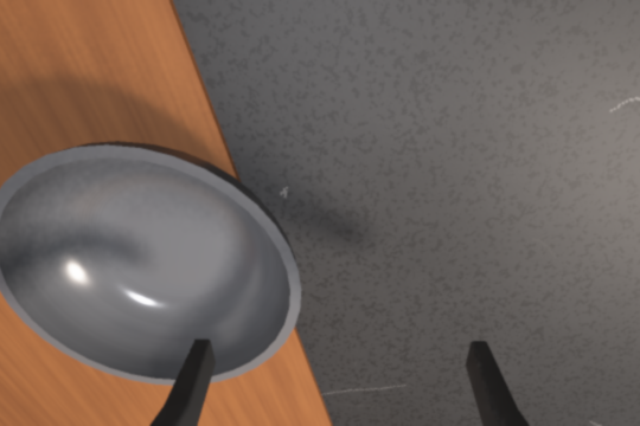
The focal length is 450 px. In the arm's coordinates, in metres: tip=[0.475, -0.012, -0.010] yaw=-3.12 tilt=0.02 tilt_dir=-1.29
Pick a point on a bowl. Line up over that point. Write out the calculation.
Bowl: at (142, 260)
Spot straight below the gripper: (340, 269)
Offset right in the image: about -0.063 m
Offset up in the image: about 0.008 m
Image right, in the arm's axes = (cos(yaw), sin(yaw)) = (cos(-3.12), sin(-3.12)) = (-1.000, -0.022)
Image up, in the arm's axes = (-sin(yaw), cos(yaw)) = (0.022, -1.000)
Move = offset right * image right + offset up * image up = -0.063 * (-1.000, -0.022) + 0.008 * (0.022, -1.000) = (0.063, -0.007) m
Goal = tip + move = (0.475, -0.012) + (0.063, -0.007) = (0.538, -0.019) m
Distance to move = sqrt(0.063^2 + (-0.007)^2) = 0.063 m
Lined up to begin with (within 0.02 m)? 0.063 >= 0.02, so no
